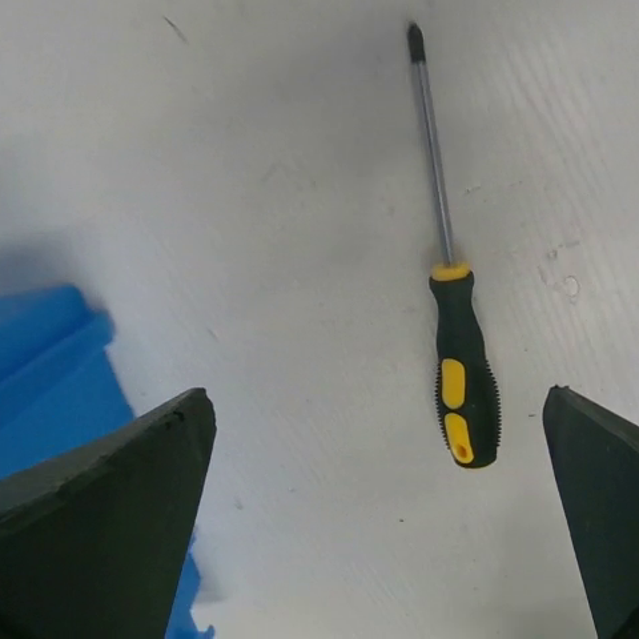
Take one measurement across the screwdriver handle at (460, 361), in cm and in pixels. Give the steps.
True size ≈ 10.0 cm
Edge pixels: (445, 265), (478, 467)
Apparent size = √((478 − 445)² + (467 − 265)²) = 205 px
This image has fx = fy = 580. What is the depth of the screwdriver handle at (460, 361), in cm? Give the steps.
Depth = focal length × true size ÷ apparent size = 580 × 10.0 ÷ 205 = 28.3 cm
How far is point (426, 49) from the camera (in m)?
0.239
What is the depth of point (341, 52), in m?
0.243
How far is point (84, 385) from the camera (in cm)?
28.2
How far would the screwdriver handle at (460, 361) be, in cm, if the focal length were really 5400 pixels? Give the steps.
Depth = focal length × true size ÷ apparent size = 5400 × 10.0 ÷ 205 = 263.4 cm
